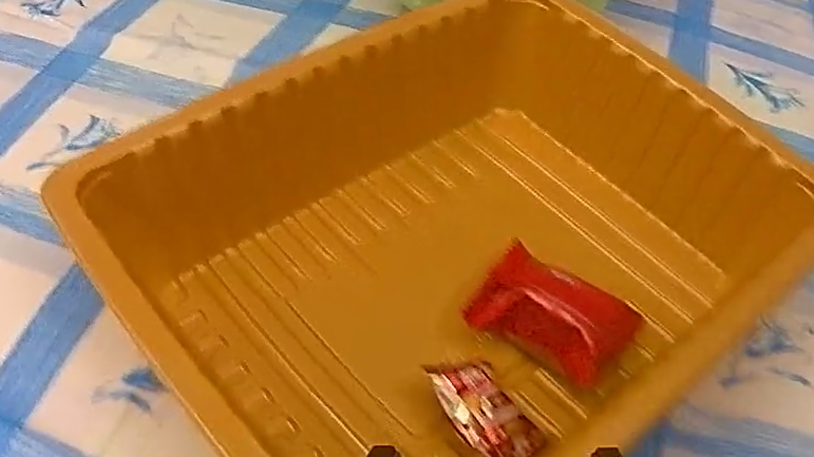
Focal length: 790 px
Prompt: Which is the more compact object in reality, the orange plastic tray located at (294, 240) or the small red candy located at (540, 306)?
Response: small red candy

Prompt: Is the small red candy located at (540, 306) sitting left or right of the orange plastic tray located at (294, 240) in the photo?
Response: right

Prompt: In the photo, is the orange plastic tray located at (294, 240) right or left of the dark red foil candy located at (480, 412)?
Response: left

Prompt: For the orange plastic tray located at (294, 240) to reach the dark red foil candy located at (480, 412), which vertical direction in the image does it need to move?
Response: down

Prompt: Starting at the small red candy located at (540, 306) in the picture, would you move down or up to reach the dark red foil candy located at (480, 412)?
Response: down

